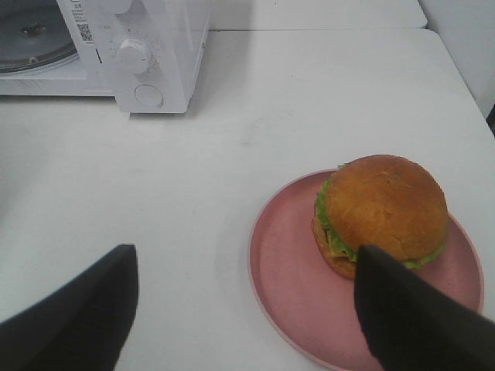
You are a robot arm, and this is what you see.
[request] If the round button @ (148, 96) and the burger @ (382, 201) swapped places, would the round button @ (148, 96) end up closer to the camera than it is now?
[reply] yes
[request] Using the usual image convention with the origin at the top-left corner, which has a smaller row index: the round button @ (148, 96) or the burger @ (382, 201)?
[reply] the round button
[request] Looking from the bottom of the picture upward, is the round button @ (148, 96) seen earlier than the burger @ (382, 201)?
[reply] no
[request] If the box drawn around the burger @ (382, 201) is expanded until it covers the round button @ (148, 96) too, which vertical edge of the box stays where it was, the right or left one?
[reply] right
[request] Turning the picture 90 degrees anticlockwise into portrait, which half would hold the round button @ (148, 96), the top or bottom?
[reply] bottom
